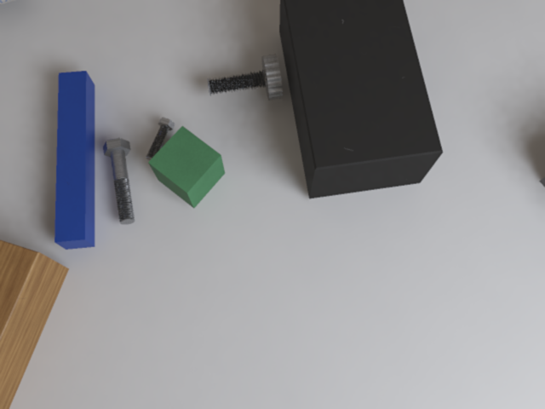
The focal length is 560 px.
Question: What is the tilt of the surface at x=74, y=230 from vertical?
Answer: 90 degrees

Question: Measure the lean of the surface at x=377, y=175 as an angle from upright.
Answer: 0 degrees

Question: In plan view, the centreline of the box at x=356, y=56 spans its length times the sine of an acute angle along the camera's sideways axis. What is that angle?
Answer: 9 degrees

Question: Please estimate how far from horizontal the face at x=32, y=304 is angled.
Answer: 90 degrees

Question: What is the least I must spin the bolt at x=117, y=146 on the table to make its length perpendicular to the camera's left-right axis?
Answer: 12 degrees

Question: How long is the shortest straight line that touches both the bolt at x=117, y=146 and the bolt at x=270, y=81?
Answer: 5 centimeters

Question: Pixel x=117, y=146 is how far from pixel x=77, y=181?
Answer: 3 centimeters

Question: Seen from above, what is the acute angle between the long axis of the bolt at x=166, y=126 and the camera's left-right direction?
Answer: 69 degrees

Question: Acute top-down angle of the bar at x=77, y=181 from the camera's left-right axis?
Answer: 85 degrees

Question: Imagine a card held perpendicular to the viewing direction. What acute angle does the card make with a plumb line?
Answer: 72 degrees

